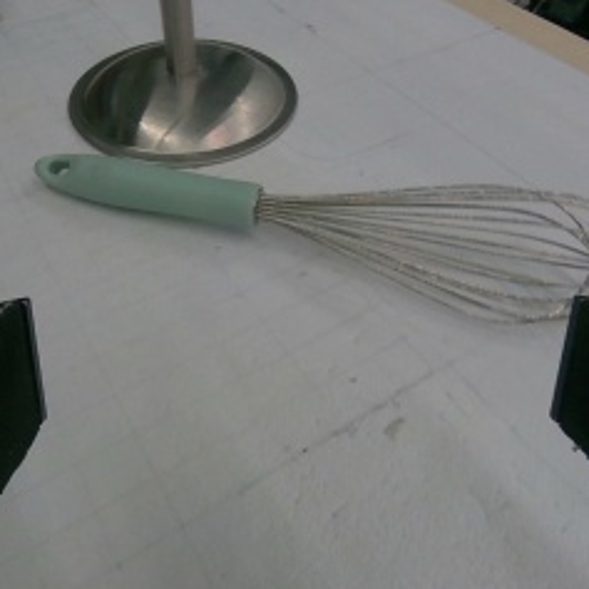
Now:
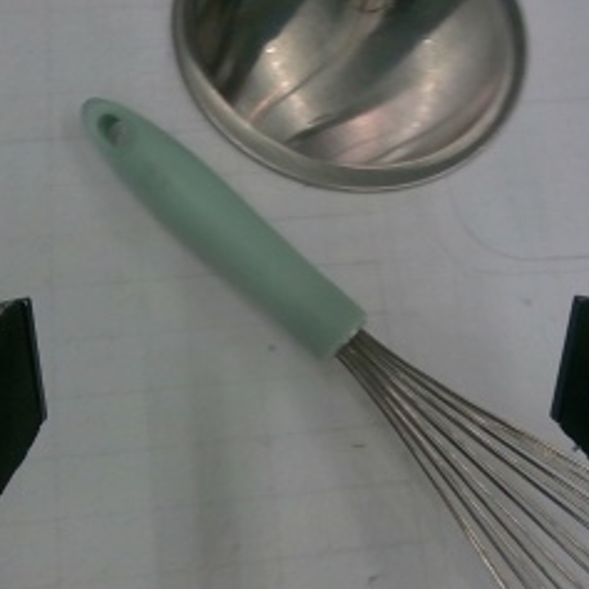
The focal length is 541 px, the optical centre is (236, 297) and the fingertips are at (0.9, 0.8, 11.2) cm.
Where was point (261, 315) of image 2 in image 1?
[201, 234]
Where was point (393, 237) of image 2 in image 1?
[262, 173]
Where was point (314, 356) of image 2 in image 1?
[248, 238]
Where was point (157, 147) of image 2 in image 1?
[95, 162]
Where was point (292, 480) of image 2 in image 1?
[271, 307]
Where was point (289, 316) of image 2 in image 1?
[214, 211]
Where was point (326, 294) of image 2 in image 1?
[230, 184]
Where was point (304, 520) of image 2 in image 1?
[292, 326]
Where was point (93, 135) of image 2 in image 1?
[47, 179]
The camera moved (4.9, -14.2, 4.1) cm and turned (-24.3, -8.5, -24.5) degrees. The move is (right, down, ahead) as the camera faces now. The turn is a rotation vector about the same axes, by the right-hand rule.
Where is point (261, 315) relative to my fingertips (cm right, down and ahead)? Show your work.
Same point in image 1: (201, 234)
Lens distortion: small
Without the rotation = (201, 234) rotated by (24.3, 8.5, 24.5) degrees = (370, -13)
Disparity in y = -13 - 315 = -328 px
Pixels from centre = -13 - 297 = -310 px
Depth = (focal length * move down - pixels from centre * move ahead) / disparity = (541 * (-14.2) - (-310) * 4.1) / (-328) = (-7682.2 - (-1271)) / (-328) = -6411.2 / (-328) = 19.5 cm
Right of the camera = (x - centre x) * depth / focal length = (261 - 236) * 19.5 / 541 = 0.9 cm
Down from the camera = (y - centre y) * depth / focal length = (315 - 297) * 19.5 / 541 = 0.6 cm
From the fingertips = (right, down, depth) - fingertips = (0.9, 0.6, 19.5) - (0.9, 0.8, 11.2) = (0.0, -0.2, 8.3) cm
Would the fingertips close on that exact spot? no
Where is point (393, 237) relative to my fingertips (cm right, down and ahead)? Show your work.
Same point in image 1: (262, 173)
Lens distortion: small
Without the rotation = (262, 173) rotated by (24.3, 8.5, 24.5) degrees = (476, -64)
Disparity in y = -64 - 237 = -301 px
Pixels from centre = -64 - 297 = -361 px
Depth = (focal length * move down - pixels from centre * move ahead) / disparity = (541 * (-14.2) - (-361) * 4.1) / (-301) = (-7682.2 - (-1480.1)) / (-301) = -6202.1 / (-301) = 20.6 cm
Right of the camera = (x - centre x) * depth / focal length = (393 - 236) * 20.6 / 541 = 6.0 cm
Down from the camera = (y - centre y) * depth / focal length = (237 - 297) * 20.6 / 541 = -2.3 cm
From the fingertips = (right, down, depth) - fingertips = (6.0, -2.3, 20.6) - (0.9, 0.8, 11.2) = (5.1, -3.1, 9.4) cm
Would the fingertips close on that exact spot? no
